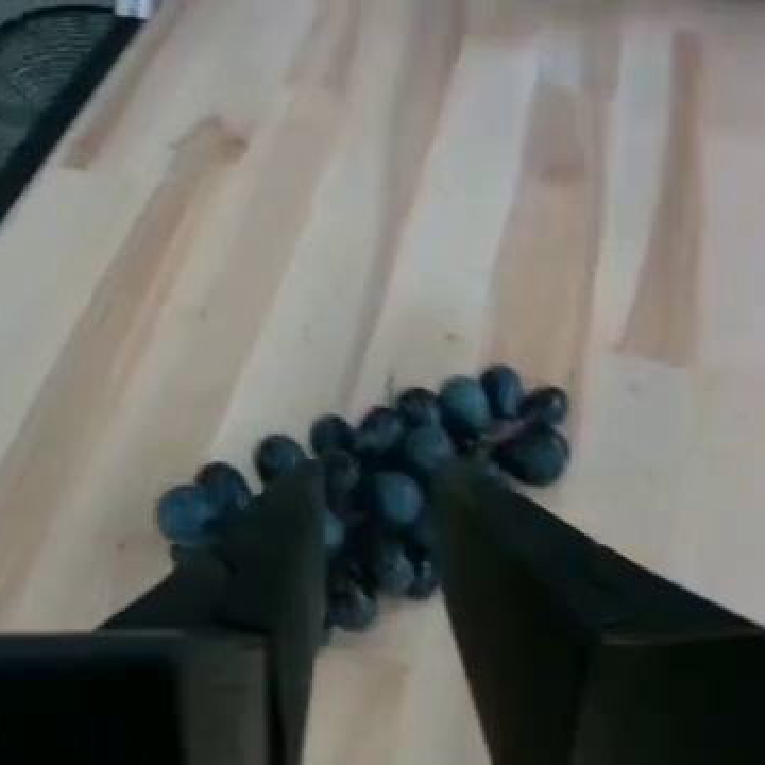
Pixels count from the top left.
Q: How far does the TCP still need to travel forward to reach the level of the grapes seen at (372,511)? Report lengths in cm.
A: 8.9
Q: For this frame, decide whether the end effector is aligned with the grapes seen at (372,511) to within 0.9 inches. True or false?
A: false
